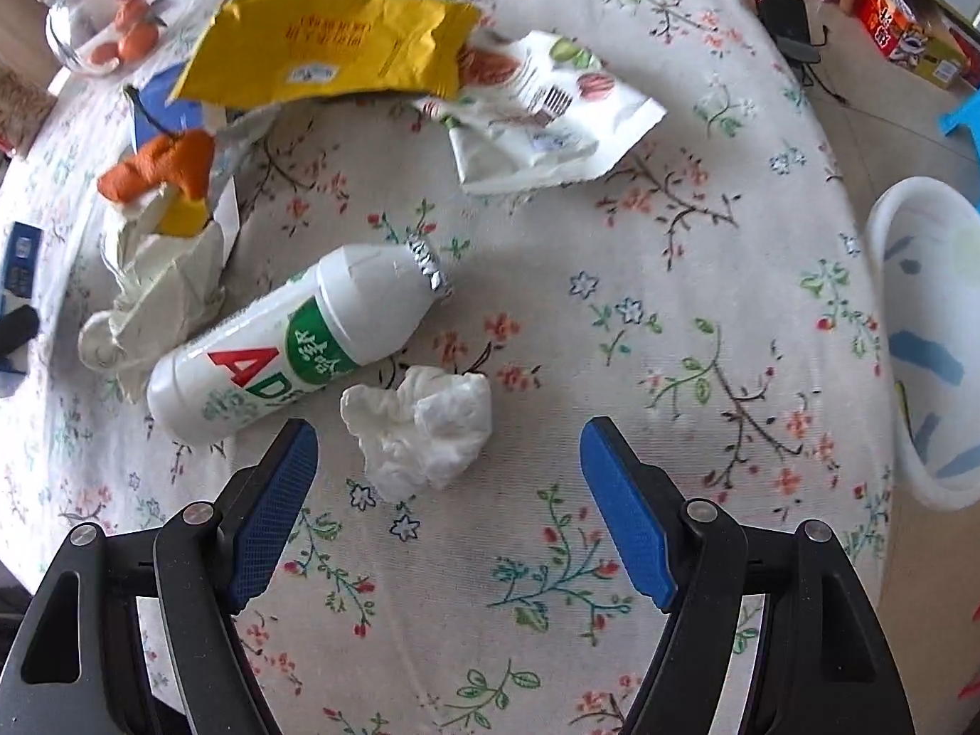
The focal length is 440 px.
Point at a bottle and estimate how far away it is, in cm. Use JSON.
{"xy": [346, 312], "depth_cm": 12.1}
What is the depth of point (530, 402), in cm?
13.5
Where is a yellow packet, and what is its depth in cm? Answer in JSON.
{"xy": [283, 45], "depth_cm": 15.5}
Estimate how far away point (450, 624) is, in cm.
11.8
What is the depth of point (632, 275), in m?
0.14
